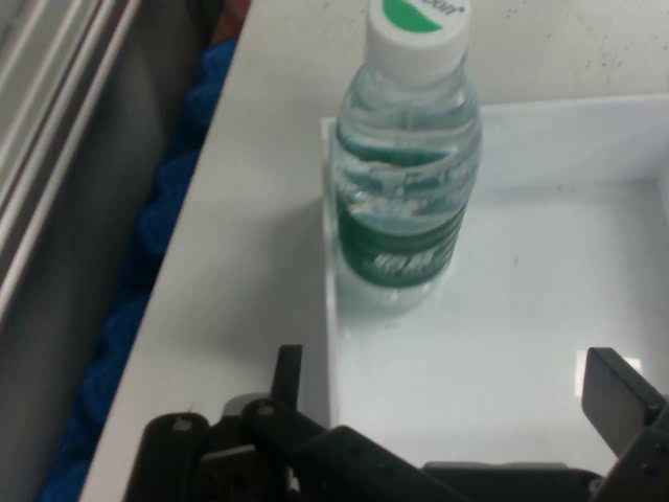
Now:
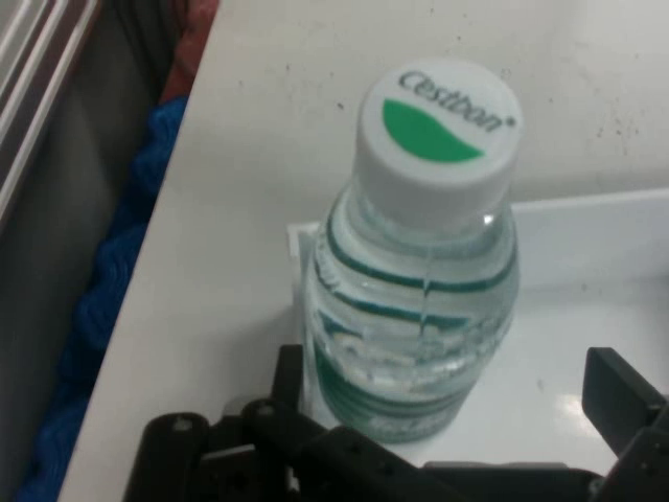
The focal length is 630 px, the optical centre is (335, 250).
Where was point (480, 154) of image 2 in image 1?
[440, 27]
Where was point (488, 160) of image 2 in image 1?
[445, 32]
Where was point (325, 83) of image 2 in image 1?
[355, 20]
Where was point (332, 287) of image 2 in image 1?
[350, 144]
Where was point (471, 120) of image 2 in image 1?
[437, 7]
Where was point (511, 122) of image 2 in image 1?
[462, 10]
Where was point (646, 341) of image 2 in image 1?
[608, 230]
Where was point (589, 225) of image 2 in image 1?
[559, 128]
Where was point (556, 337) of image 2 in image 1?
[534, 226]
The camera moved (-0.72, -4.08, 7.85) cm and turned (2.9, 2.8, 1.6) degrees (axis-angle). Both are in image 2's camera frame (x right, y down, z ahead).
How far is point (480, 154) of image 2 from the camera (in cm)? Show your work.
In image 1: (440, 27)
Lens distortion: small
With the camera's turn undone = (440, 27) rotated by (-2.9, -2.8, -1.6) degrees = (401, 61)
Parallax in y = 61 - 154 = -93 px
Pixels from centre = 61 - 250 = -189 px
Depth = (focal length * move down - pixels from centre * move ahead) / parallax = (630 * (-4.08) - (-189) * 7.85) / (-93) = (-2570.4 - (-1483.65)) / (-93) = -1086.75 / (-93) = 11.7 cm
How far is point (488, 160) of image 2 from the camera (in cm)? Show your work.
In image 1: (445, 32)
Lens distortion: small
With the camera's turn undone = (445, 32) rotated by (-2.9, -2.8, -1.6) degrees = (406, 66)
Parallax in y = 66 - 160 = -94 px
Pixels from centre = 66 - 250 = -184 px
Depth = (focal length * move down - pixels from centre * move ahead) / parallax = (630 * (-4.08) - (-184) * 7.85) / (-94) = (-2570.4 - (-1444.4)) / (-94) = -1126 / (-94) = 12.0 cm
